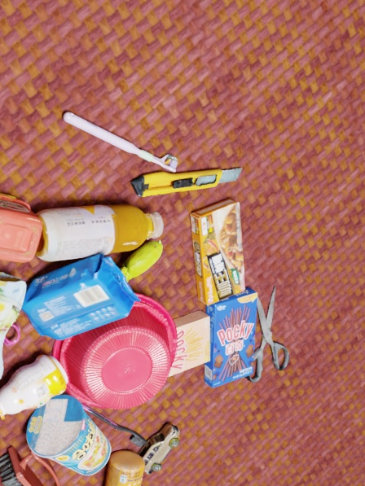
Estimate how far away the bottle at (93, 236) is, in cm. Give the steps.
Opposite edges: (42, 235), (163, 223)
Physical span ≈ 16.2 cm
Span in the image = √((163 − 42)² + (235 − 223)²) = 122 px
Focal length ≈ 750 px
Distance from the camera = focal length × physical span ÷ span in the image = 750 × 16.2 ÷ 122 = 99.6 cm
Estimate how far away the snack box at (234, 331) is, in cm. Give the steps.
Opposite edges: (231, 295), (229, 382)
Physical span ≈ 14.1 cm
Span in the image = √((231 − 229)² + (382 − 295)²) = 87 px
Distance from the camera = focal length × physical span ÷ span in the image = 750 × 14.1 ÷ 87 = 121.6 cm
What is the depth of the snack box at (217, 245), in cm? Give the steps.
Opposite edges: (214, 203), (221, 299)
Physical span ≈ 14.6 cm
Span in the image = √((221 − 214)² + (299 − 203)²) = 96 px
Distance from the camera = focal length × physical span ÷ span in the image = 750 × 14.6 ÷ 96 = 114.1 cm
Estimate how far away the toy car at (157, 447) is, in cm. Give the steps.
Opposite edges: (177, 426), (144, 471)
Physical span ≈ 9.1 cm
Span in the image = √((177 − 144)² + (471 − 426)²) = 56 px
Distance from the camera = focal length × physical span ÷ span in the image = 750 × 9.1 ÷ 56 = 121.9 cm
